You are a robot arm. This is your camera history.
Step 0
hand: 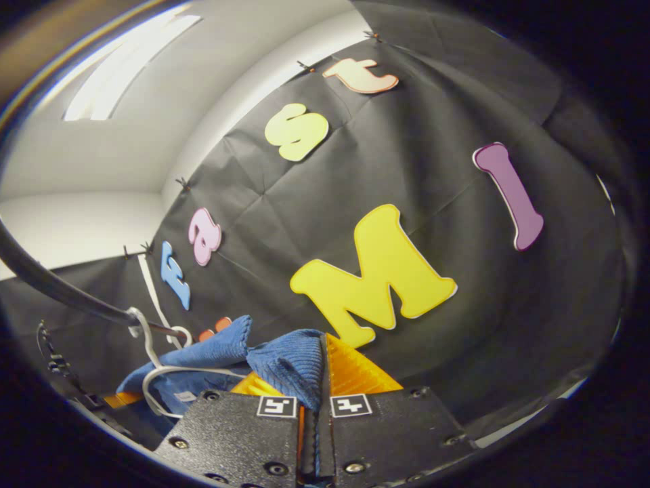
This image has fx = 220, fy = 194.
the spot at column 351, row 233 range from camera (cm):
52.1
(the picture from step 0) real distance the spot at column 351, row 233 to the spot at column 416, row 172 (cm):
23.2
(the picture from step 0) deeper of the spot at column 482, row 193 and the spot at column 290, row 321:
spot at column 290, row 321
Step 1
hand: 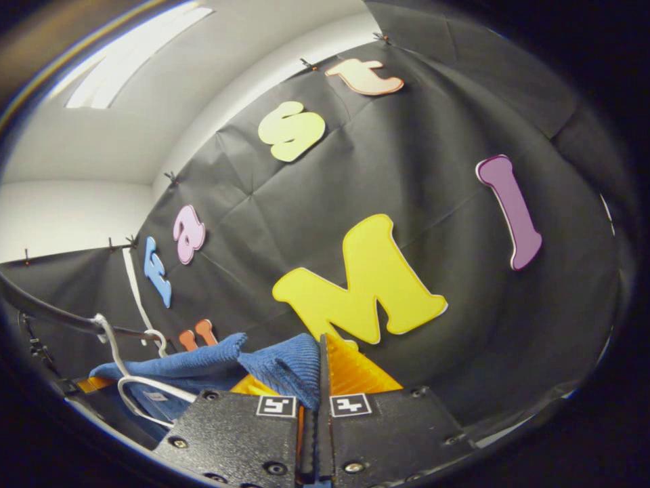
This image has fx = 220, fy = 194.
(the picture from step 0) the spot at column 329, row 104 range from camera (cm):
57.5
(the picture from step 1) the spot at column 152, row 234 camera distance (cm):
80.0
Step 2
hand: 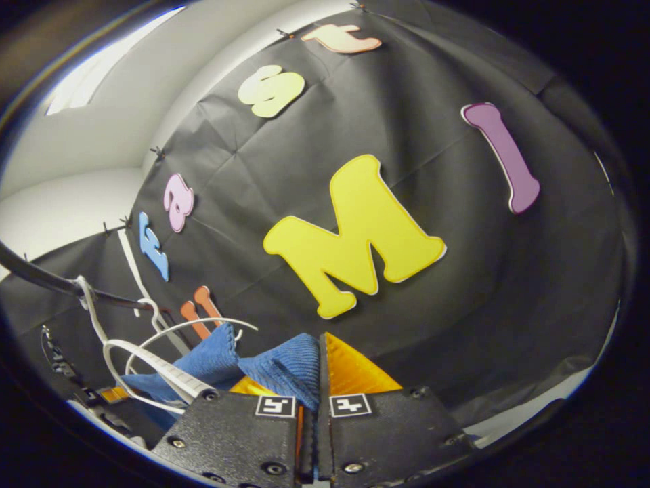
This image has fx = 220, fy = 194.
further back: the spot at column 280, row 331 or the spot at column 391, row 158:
spot at column 280, row 331
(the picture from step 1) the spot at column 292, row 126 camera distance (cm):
58.6
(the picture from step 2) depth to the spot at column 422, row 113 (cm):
35.4
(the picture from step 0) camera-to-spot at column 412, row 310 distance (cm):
45.2
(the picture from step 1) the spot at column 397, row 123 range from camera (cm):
45.4
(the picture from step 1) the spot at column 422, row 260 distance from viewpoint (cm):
42.1
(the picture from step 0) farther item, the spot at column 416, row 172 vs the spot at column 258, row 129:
spot at column 258, row 129
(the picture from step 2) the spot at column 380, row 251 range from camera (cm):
43.9
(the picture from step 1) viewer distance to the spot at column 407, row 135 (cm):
44.4
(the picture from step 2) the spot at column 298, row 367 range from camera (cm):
9.5
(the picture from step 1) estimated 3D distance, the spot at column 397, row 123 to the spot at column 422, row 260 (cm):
38.8
